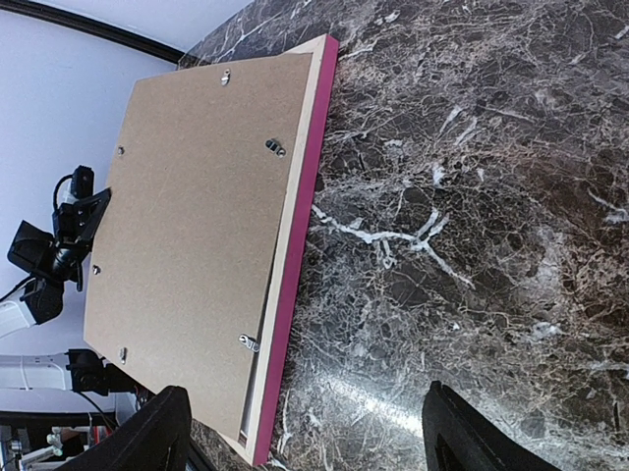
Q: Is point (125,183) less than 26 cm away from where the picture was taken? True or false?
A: False
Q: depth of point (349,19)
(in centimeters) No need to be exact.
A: Roughly 30 cm
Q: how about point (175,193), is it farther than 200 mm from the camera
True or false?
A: True
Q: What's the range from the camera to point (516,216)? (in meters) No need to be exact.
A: Roughly 0.17 m
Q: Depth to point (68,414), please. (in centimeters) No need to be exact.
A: Roughly 66 cm
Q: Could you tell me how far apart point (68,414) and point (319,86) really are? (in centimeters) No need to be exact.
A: Roughly 97 cm
